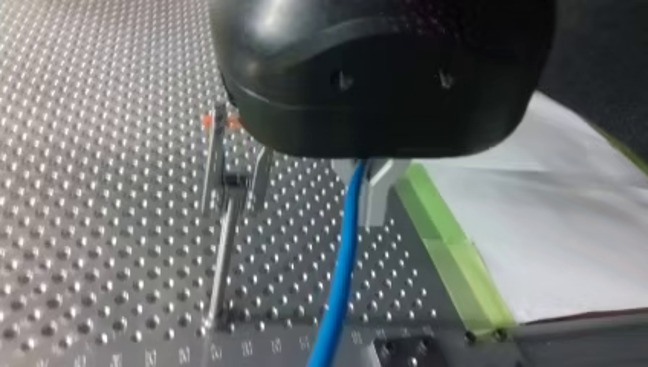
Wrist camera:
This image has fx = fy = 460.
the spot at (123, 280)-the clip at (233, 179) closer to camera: The clip at (233, 179).
